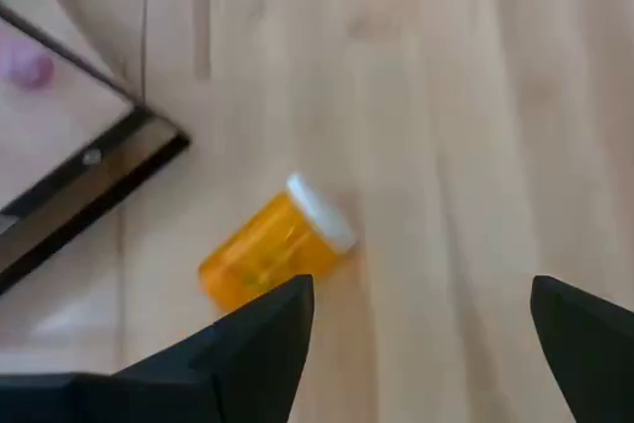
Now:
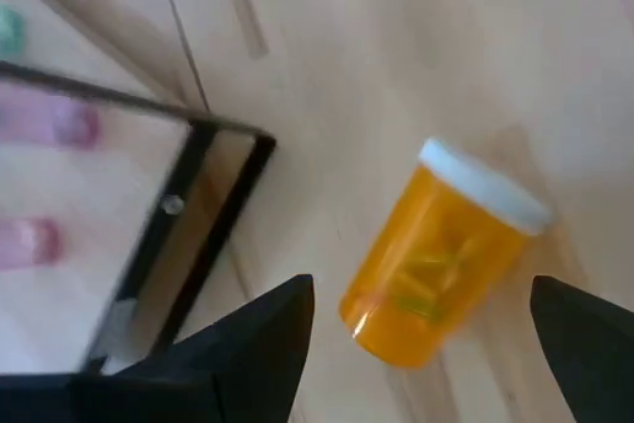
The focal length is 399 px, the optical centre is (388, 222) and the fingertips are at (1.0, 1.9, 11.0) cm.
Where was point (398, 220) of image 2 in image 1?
[259, 220]
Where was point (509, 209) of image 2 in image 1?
[329, 231]
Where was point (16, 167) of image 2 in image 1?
out of view
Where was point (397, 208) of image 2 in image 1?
[260, 211]
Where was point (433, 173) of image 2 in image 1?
[289, 198]
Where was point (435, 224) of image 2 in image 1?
[280, 228]
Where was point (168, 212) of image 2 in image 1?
[84, 162]
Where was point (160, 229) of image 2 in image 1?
[69, 173]
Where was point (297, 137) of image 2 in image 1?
[209, 145]
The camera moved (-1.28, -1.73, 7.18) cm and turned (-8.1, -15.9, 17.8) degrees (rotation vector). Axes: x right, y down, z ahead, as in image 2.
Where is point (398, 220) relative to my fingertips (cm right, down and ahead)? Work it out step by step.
Match in image 1: (259, 220)
Lens distortion: small
Corrected for the turn = (259, 220) rotated by (8.1, 15.9, -17.8) degrees = (369, 187)
Shift in y = 187 - 220 = -33 px
Pixels from centre = 187 - 222 = -35 px
Depth = (focal length * move down - pixels from centre * move ahead) / shift = (399 * (-1.73) - (-35) * 7.18) / (-33) = (-690.27 - (-251.3)) / (-33) = -438.97 / (-33) = 13.3 cm
Right of the camera = (x - centre x) * depth / focal length = (398 - 388) * 13.3 / 399 = 0.3 cm
Down from the camera = (y - centre y) * depth / focal length = (220 - 222) * 13.3 / 399 = -0.1 cm
Offset = (right, down, depth) - fingertips = (0.3, -0.1, 13.3) - (1.0, 1.9, 11.0) = (-0.7, -2.0, 2.3) cm
Would closing now pinch that exact spot? no
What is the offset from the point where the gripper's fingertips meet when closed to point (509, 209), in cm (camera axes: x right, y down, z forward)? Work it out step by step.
Match in image 1: (329, 231)
Lens distortion: small
Corrected for the turn = (329, 231) rotated by (8.1, 15.9, -17.8) degrees = (436, 175)
Shift in x = 436 - 509 = -73 px
Pixels from centre = 436 - 388 = 48 px
Depth = (focal length * move right - pixels from centre * move ahead) / shift = (399 * (-1.28) - 48 * 7.18) / (-73) = (-510.72 - 344.64) / (-73) = -855.36 / (-73) = 11.7 cm
Right of the camera = (x - centre x) * depth / focal length = (509 - 388) * 11.7 / 399 = 3.5 cm
Down from the camera = (y - centre y) * depth / focal length = (209 - 222) * 11.7 / 399 = -0.4 cm
Offset = (right, down, depth) - fingertips = (3.5, -0.4, 11.7) - (1.0, 1.9, 11.0) = (2.5, -2.3, 0.7) cm
Would closing now pinch that exact spot? no
